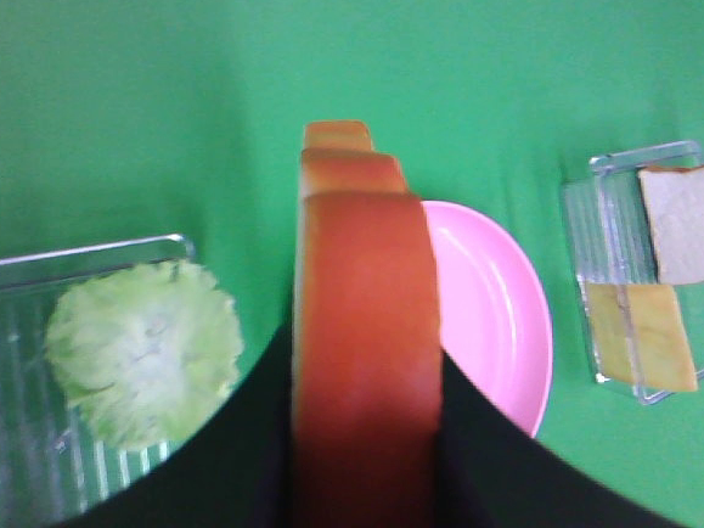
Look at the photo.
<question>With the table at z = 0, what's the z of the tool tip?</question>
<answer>The tips are 25cm up.</answer>
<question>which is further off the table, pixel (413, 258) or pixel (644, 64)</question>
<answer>Pixel (413, 258) is higher.</answer>
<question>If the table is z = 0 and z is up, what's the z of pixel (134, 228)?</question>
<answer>It's 0cm up.</answer>
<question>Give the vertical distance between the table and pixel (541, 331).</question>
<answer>It's 3cm up.</answer>
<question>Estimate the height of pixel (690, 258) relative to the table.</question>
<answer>Its height is 4cm.</answer>
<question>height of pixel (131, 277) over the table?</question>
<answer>It's 5cm up.</answer>
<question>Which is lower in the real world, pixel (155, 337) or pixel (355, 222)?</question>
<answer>Pixel (155, 337) is lower.</answer>
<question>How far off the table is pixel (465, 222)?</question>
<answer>It's 2cm up.</answer>
